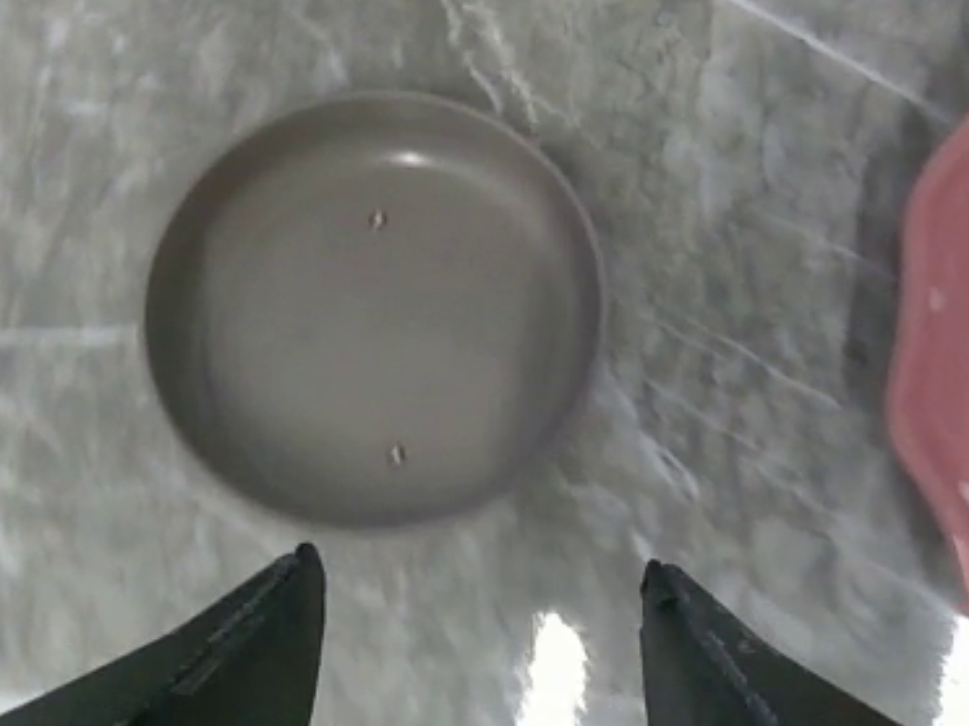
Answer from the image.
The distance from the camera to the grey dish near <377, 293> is 276mm.
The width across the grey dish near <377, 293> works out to 112mm.
